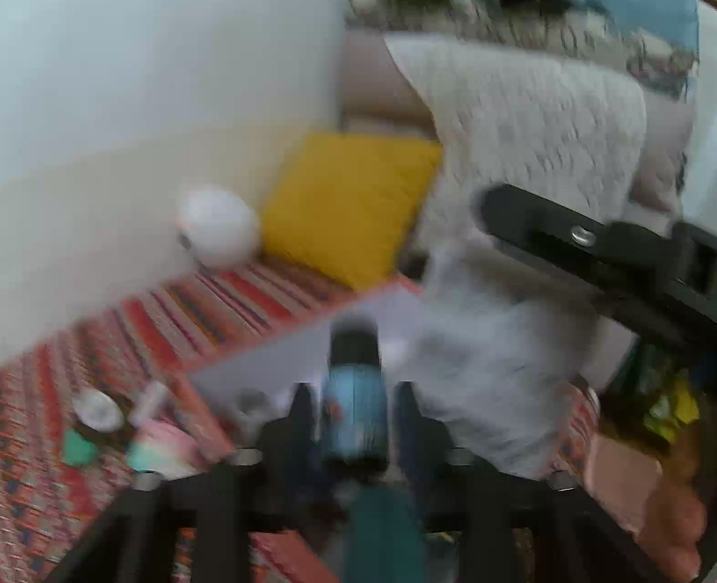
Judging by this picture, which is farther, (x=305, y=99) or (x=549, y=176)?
(x=305, y=99)

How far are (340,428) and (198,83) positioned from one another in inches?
29.04

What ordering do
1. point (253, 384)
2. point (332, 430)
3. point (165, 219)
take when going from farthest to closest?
point (165, 219)
point (253, 384)
point (332, 430)

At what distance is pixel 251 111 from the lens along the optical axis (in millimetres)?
588

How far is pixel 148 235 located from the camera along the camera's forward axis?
0.516 metres

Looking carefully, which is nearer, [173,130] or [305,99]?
[173,130]

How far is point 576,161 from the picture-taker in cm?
40.7

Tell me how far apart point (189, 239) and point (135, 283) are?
0.584ft

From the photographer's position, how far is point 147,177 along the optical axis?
462 millimetres

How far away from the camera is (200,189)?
0.582 meters

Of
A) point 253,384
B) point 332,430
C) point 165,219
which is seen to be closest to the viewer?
point 332,430

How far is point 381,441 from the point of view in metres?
0.083

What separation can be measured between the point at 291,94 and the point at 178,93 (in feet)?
1.087

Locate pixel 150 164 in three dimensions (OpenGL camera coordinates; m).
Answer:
(-0.464, 0.288, -0.455)

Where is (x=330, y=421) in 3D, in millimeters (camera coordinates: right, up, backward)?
(-10, -44, -89)

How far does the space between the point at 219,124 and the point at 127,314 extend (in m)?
0.492

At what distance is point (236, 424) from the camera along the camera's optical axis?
310 mm

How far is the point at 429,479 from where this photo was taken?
0.204 ft

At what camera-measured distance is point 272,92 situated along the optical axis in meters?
0.600

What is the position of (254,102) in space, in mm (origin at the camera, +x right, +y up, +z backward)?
(-271, 495, -578)

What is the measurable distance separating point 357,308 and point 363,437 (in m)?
0.346

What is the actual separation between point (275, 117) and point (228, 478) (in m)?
0.819

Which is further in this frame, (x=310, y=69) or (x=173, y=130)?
(x=310, y=69)
